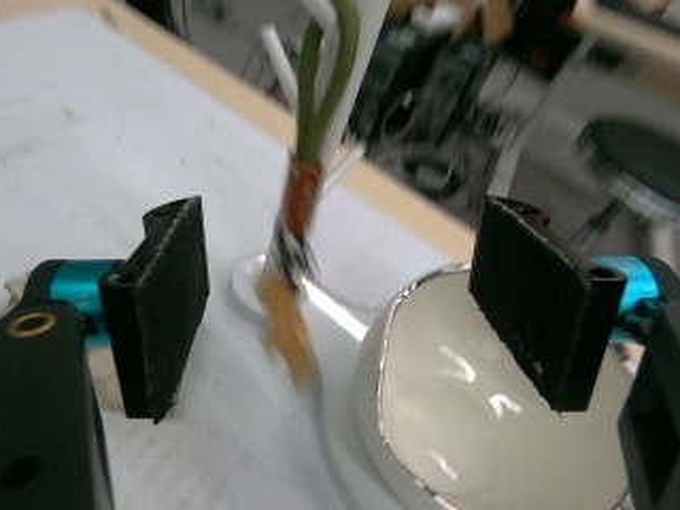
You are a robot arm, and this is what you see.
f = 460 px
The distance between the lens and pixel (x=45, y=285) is 77 millimetres.
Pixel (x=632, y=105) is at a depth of 1755 millimetres.
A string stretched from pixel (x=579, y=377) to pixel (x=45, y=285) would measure 95 millimetres.
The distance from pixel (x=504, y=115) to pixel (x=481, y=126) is 95 millimetres.
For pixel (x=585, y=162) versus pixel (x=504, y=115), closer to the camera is pixel (x=585, y=162).
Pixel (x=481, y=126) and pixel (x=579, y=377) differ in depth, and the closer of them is pixel (x=579, y=377).
